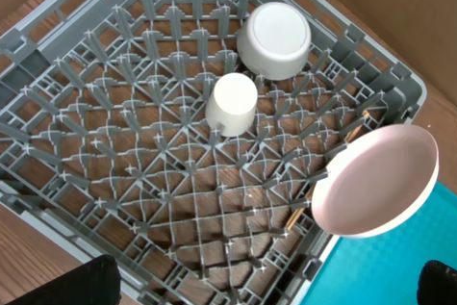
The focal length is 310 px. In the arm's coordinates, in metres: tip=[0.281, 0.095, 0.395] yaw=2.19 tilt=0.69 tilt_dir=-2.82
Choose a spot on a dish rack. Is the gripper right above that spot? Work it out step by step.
Dish rack: at (197, 249)
Going straight down, the gripper lands at: (206, 233)
Gap right in the image: about -0.011 m
Gap up in the image: about -0.024 m
Image right, in the arm's axes = (cos(yaw), sin(yaw)) = (cos(2.19), sin(2.19)) = (-0.580, 0.814)
Image up, in the arm's axes = (-sin(yaw), cos(yaw)) = (-0.814, -0.580)
Move = gap right * image right + gap up * image up = -0.011 * (-0.580, 0.814) + (-0.024) * (-0.814, -0.580) = (0.026, 0.005) m
New position = tip + move = (0.281, 0.095) + (0.026, 0.005) = (0.307, 0.100) m
Length of the move = sqrt(0.026^2 + 0.005^2) = 0.026 m
Lined up (within 0.02 m)? 0.026 >= 0.02, so no
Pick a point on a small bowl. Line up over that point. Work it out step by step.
Small bowl: at (375, 190)
Going straight down, the gripper lands at: (206, 233)
Gap right in the image: about 0.211 m
Gap up in the image: about 0.061 m
Image right, in the arm's axes = (cos(yaw), sin(yaw)) = (cos(2.19), sin(2.19)) = (-0.580, 0.814)
Image up, in the arm's axes = (-sin(yaw), cos(yaw)) = (-0.814, -0.580)
Move = gap right * image right + gap up * image up = 0.211 * (-0.580, 0.814) + 0.061 * (-0.814, -0.580) = (-0.172, 0.136) m
New position = tip + move = (0.281, 0.095) + (-0.172, 0.136) = (0.109, 0.231) m
Length of the move = sqrt((-0.172)^2 + 0.136^2) = 0.219 m
Lined up to begin with (within 0.02 m)? 0.219 >= 0.02, so no
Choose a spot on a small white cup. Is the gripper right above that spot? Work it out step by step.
Small white cup: at (274, 32)
Going straight down, the gripper lands at: (206, 233)
Gap right in the image: about 0.080 m
Gap up in the image: about 0.291 m
Image right, in the arm's axes = (cos(yaw), sin(yaw)) = (cos(2.19), sin(2.19)) = (-0.580, 0.814)
Image up, in the arm's axes = (-sin(yaw), cos(yaw)) = (-0.814, -0.580)
Move = gap right * image right + gap up * image up = 0.080 * (-0.580, 0.814) + 0.291 * (-0.814, -0.580) = (-0.283, -0.104) m
New position = tip + move = (0.281, 0.095) + (-0.283, -0.104) = (-0.002, -0.009) m
Length of the move = sqrt((-0.283)^2 + (-0.104)^2) = 0.302 m
Lined up (within 0.02 m)? 0.302 >= 0.02, so no
